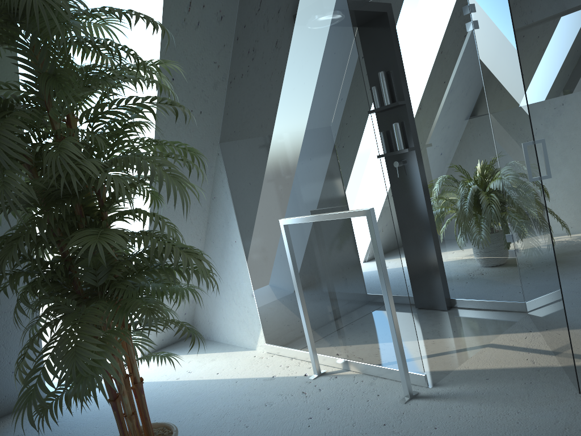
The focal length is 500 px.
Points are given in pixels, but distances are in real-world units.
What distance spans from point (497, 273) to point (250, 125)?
1.70m

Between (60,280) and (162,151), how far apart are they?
0.61 meters

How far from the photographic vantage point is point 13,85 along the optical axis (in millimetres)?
1750

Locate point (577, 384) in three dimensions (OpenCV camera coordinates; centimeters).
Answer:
(112, 65, 196)

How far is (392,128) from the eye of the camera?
10.7ft

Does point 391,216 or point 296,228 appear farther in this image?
point 296,228

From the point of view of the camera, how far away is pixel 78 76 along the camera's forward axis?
153 cm

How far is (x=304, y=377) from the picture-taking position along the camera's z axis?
271cm

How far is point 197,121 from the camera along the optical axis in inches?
115

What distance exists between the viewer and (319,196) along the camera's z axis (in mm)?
2547

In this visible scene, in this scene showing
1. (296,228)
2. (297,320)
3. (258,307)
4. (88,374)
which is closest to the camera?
(88,374)

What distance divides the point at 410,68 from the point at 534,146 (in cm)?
143

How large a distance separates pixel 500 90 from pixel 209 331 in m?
2.58

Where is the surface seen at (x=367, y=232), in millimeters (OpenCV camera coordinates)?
(360, 68, 2355)

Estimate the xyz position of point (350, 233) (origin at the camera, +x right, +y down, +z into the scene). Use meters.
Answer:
(0.29, 0.07, 2.44)

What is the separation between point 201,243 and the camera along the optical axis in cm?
351

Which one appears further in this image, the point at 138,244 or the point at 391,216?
the point at 391,216

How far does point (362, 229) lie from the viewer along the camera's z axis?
2.37 meters

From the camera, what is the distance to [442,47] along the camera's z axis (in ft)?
9.67

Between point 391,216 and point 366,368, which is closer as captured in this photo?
point 391,216

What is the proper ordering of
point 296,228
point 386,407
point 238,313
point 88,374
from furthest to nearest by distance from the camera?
1. point 238,313
2. point 296,228
3. point 386,407
4. point 88,374

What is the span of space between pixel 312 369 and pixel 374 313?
59cm

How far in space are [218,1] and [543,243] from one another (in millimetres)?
1942
